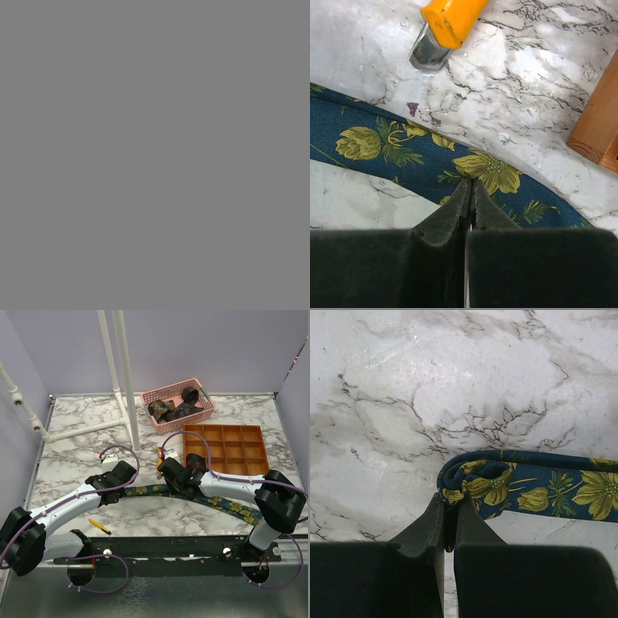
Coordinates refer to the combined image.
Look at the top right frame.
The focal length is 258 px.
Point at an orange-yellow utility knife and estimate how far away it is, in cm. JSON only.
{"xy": [450, 20], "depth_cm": 13.5}
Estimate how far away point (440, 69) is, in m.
0.159
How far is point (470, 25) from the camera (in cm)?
14.2
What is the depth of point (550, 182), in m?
0.180
